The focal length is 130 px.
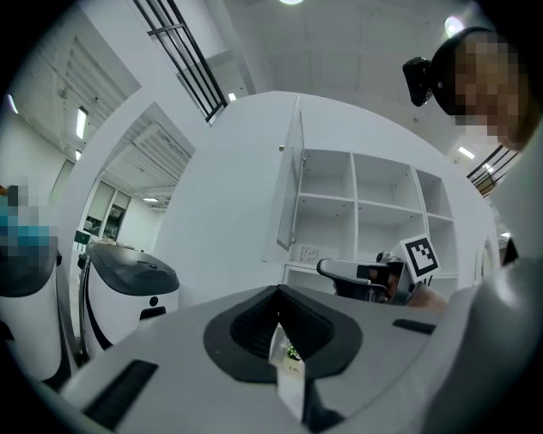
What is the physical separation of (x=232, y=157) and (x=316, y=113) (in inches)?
41.26

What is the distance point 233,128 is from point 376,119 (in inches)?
66.38

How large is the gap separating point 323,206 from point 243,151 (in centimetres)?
92.5

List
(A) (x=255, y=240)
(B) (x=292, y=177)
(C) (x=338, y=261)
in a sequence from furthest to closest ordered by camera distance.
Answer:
(A) (x=255, y=240)
(B) (x=292, y=177)
(C) (x=338, y=261)

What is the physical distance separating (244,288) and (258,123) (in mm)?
1603

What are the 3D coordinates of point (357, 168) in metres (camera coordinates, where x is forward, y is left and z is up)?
(0.700, -0.542, 0.306)

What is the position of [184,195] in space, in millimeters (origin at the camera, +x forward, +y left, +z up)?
(1136, 858, 213)

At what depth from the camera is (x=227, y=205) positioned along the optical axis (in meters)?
0.96

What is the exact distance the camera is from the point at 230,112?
1.60m

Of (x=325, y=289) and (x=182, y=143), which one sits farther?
(x=182, y=143)

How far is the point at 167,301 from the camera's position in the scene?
0.58m

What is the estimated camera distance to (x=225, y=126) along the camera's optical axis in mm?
1440

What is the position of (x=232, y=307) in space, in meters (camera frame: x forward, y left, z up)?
(0.071, 0.025, -0.057)

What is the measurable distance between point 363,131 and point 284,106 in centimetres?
98.7

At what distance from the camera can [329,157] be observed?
27.34 inches

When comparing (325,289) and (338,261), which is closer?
(338,261)

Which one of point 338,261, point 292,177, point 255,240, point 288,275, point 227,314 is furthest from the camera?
point 255,240

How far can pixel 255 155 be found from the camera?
108.3 cm

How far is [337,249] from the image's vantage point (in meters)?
0.67

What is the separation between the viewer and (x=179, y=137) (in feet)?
4.04

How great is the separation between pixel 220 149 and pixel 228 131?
0.35 meters

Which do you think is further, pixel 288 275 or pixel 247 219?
pixel 247 219

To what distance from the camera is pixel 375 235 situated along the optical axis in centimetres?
65.5
